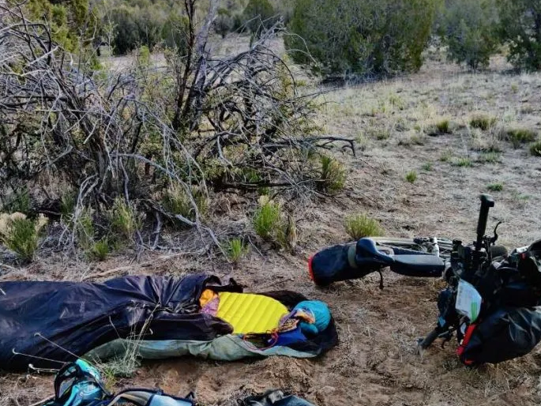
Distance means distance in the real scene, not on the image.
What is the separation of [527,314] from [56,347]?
243 centimetres

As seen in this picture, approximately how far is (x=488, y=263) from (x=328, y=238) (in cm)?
206

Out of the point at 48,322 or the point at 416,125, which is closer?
the point at 48,322

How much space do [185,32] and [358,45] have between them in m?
10.2

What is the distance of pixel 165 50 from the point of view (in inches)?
202

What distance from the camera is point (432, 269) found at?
10.2ft

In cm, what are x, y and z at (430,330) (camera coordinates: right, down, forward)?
(96, 77, 311)

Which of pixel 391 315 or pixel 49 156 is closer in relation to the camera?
pixel 391 315

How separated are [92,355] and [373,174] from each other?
423cm

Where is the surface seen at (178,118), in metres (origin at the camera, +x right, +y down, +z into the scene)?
(-0.86, -0.78, 4.93)

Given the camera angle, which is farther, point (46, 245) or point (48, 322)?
point (46, 245)

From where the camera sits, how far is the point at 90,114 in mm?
4350

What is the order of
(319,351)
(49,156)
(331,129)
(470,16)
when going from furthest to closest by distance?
(470,16), (331,129), (49,156), (319,351)

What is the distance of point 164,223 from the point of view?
15.4 ft

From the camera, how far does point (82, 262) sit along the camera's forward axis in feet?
13.6

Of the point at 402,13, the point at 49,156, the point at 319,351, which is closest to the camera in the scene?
the point at 319,351

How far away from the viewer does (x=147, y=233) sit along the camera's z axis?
4.58 meters

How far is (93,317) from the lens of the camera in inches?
118

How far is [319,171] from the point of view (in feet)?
17.8

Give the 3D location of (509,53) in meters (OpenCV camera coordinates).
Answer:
(6.92, -4.34, 14.85)

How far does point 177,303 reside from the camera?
126 inches

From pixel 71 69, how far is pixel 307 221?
2432mm

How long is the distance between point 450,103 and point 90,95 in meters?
8.00
